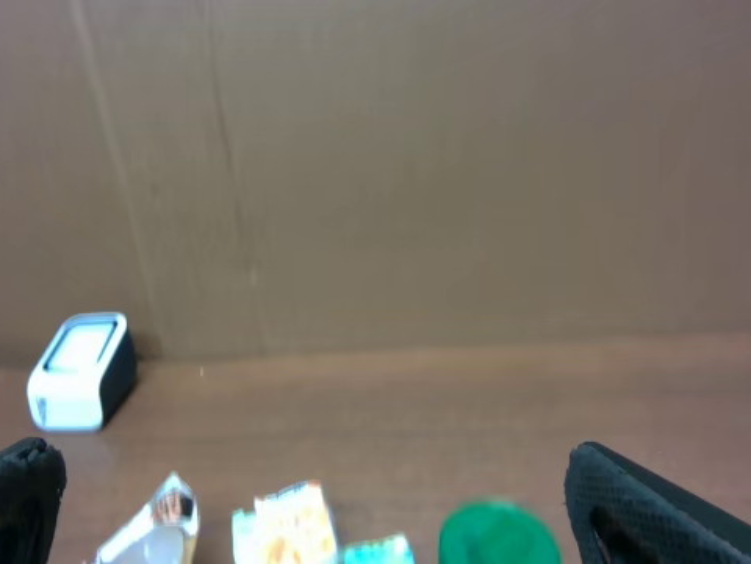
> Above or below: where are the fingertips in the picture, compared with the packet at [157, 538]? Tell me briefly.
The fingertips appear above the packet at [157, 538] in the picture.
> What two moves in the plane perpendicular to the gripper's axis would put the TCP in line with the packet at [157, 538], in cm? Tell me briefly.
Approximately 11.2 cm to the left and 22.4 cm down.
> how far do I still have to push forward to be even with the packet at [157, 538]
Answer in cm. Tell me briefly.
16.1 cm ahead.
